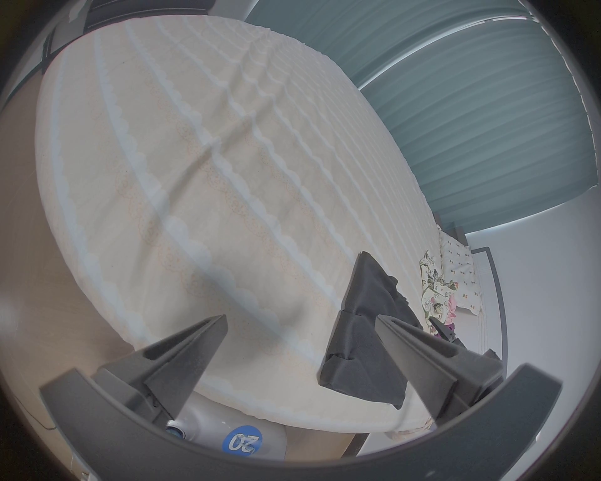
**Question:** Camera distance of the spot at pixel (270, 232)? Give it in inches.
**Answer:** 6.8 in.

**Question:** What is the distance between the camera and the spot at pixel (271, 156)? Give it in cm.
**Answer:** 19.9 cm.

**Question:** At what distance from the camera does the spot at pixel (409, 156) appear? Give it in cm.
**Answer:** 120.6 cm.

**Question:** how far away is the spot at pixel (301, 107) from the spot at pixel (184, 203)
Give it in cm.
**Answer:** 31.0 cm.

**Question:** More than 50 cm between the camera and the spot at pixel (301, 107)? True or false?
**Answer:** False.

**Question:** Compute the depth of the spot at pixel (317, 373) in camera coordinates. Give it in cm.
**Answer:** 15.8 cm.

